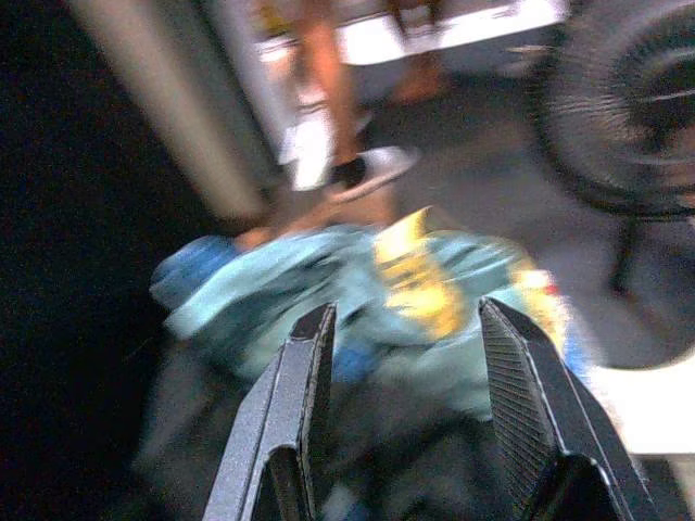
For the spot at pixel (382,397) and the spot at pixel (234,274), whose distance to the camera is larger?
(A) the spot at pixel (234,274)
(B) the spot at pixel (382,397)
A

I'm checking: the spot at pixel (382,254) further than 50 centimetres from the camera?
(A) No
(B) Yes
A

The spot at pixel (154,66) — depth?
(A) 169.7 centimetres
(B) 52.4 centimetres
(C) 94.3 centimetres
C

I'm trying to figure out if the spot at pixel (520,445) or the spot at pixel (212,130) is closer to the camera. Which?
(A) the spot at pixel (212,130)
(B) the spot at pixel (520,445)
B

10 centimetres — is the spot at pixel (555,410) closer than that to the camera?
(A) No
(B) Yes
B

